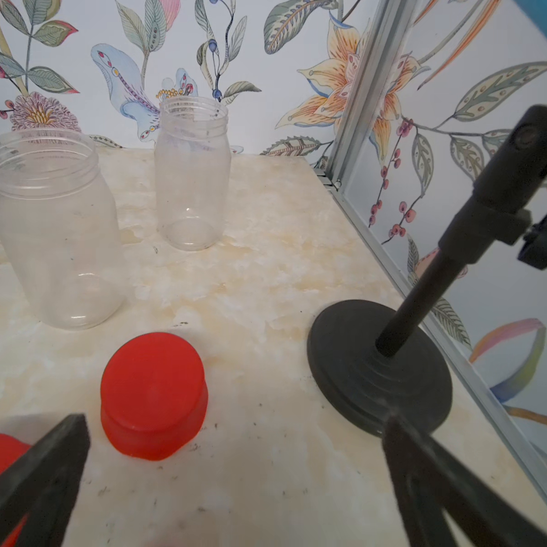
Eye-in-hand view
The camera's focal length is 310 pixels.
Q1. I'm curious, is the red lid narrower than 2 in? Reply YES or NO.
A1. NO

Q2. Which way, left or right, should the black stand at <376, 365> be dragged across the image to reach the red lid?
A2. Left

